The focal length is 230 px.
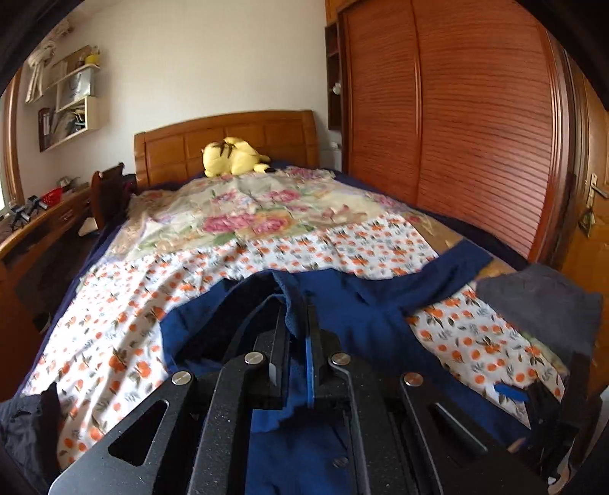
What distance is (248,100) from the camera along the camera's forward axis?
1463mm

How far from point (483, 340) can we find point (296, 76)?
1.999m

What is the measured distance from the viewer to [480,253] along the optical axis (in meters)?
0.540

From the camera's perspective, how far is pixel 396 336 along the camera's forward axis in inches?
15.19

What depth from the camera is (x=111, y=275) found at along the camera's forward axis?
0.586m

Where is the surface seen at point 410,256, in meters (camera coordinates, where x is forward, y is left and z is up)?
(0.625, -0.321, 0.003)

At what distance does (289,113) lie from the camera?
1.573 m

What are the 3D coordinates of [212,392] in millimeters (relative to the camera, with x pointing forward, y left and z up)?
(63, 27, -43)

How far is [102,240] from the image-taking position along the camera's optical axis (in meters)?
0.802

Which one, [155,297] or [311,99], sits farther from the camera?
[311,99]

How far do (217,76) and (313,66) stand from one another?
772 mm

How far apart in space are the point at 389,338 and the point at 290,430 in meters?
0.236

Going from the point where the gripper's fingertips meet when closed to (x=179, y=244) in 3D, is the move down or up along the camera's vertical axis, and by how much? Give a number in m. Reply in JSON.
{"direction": "up", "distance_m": 0.082}

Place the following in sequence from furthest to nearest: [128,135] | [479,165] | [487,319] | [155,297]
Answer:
1. [128,135]
2. [479,165]
3. [155,297]
4. [487,319]

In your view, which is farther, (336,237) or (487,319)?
(336,237)

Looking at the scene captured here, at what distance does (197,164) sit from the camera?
1.470m

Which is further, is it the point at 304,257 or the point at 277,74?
the point at 277,74

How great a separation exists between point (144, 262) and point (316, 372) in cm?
77.1

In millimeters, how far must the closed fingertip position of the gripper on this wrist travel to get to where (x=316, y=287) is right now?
400

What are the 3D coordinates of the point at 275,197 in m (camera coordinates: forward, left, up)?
(1.166, 0.117, 0.305)

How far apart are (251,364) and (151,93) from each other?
196.2cm

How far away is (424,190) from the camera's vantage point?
3.180 ft

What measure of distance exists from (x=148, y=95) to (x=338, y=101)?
4.798 ft

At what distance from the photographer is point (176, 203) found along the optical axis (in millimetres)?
1166

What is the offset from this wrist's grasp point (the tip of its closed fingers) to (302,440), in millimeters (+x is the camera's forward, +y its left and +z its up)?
(106, -5, -201)

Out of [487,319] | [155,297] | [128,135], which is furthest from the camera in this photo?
[128,135]

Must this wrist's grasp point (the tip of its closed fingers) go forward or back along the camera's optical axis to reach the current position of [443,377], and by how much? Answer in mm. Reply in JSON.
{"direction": "forward", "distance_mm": 159}
